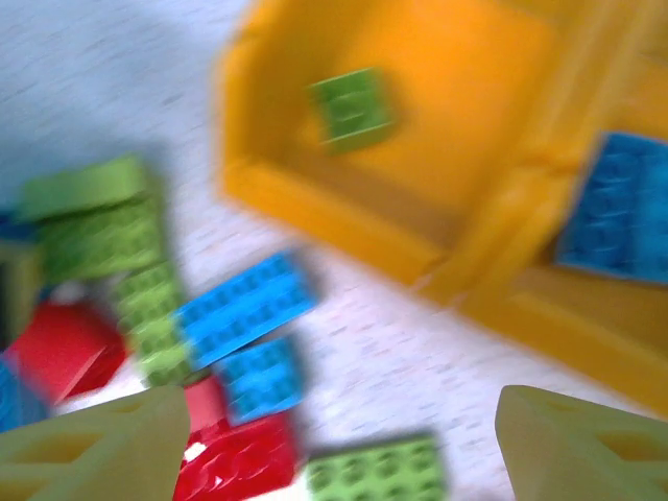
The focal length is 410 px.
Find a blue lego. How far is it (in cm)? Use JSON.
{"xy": [616, 209], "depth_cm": 18.0}
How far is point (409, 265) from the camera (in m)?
0.175
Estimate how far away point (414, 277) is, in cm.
17.7
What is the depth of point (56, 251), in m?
0.209
